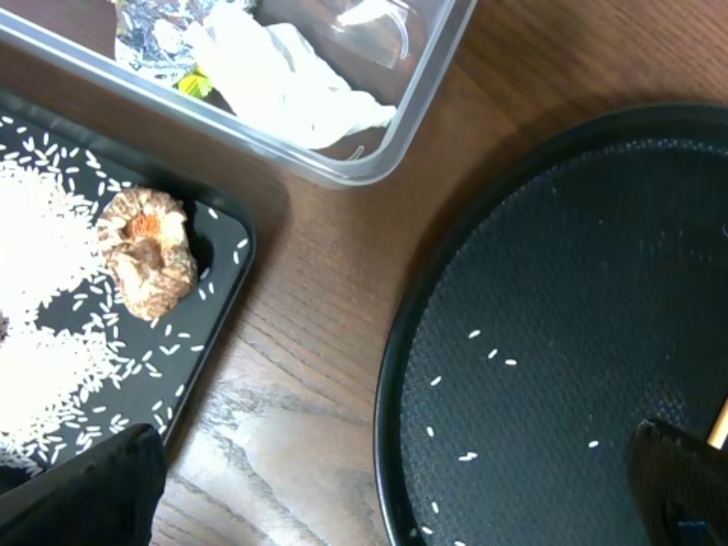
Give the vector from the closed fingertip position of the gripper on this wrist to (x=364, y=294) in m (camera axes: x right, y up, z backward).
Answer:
(-0.005, 0.022, -0.180)

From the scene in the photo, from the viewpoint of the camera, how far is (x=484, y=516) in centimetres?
27.5

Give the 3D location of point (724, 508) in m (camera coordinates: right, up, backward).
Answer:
(0.051, -0.034, -0.066)

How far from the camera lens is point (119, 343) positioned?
265mm

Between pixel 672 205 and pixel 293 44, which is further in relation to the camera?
pixel 672 205

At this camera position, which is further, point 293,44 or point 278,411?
point 278,411

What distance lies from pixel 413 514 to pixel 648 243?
0.208 meters

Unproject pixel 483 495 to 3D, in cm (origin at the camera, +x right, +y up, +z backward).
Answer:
(6.8, -12.6, -27.5)

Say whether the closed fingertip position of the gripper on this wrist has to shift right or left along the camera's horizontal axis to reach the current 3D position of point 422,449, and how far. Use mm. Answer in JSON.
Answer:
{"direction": "right", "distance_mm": 27}

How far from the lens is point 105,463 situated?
3.13 inches

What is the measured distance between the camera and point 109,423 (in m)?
0.264

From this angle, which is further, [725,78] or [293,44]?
[725,78]

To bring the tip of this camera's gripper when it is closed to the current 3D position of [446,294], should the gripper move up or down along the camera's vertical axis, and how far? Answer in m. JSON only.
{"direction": "up", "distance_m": 0.022}

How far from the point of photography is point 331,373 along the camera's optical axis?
0.898ft

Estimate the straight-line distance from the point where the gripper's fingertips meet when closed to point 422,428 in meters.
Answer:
0.187

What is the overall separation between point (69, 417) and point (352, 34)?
253mm

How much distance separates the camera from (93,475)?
0.251 ft

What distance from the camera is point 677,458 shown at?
7.7cm

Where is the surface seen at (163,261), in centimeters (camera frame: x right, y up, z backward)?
(-9.9, 0.6, -25.2)

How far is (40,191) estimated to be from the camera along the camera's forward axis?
10.41 inches

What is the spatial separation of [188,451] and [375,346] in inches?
4.49

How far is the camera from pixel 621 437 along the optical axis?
27.9 cm

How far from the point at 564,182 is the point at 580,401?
0.417 feet

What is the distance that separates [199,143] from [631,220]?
0.817 feet

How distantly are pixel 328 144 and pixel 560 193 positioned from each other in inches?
5.29
